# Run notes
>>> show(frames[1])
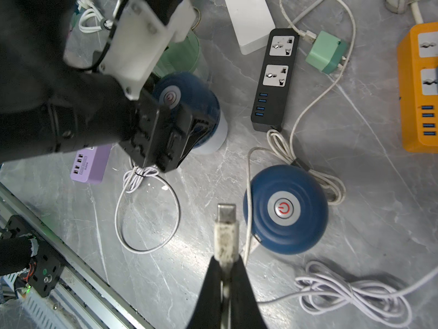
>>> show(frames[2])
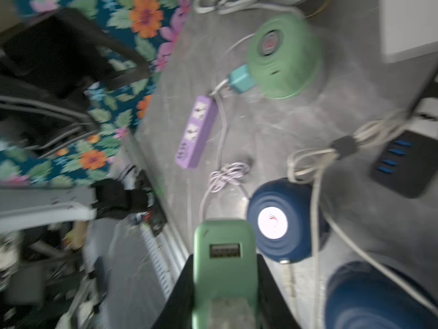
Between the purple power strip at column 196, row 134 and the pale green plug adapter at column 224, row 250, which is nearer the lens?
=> pale green plug adapter
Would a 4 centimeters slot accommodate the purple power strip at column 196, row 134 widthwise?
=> no
